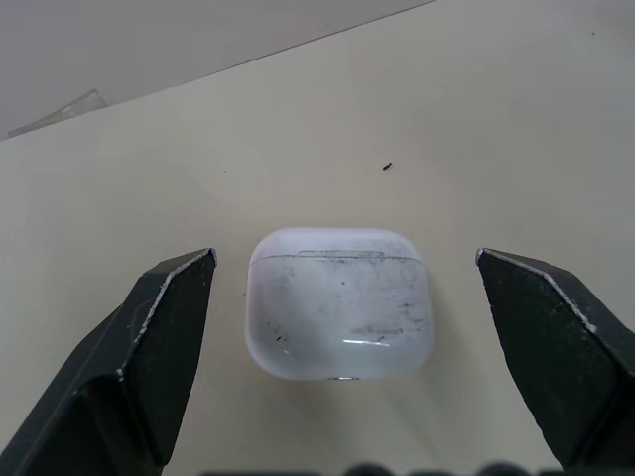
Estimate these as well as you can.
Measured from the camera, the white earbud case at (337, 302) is 11.5 centimeters away.
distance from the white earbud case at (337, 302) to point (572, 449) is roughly 6.4 centimeters
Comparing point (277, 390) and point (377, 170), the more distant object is point (377, 170).
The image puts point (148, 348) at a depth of 6.3 centimeters.
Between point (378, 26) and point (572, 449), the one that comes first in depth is point (572, 449).
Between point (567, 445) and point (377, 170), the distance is 10.7 centimeters.
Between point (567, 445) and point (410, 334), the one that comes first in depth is point (567, 445).
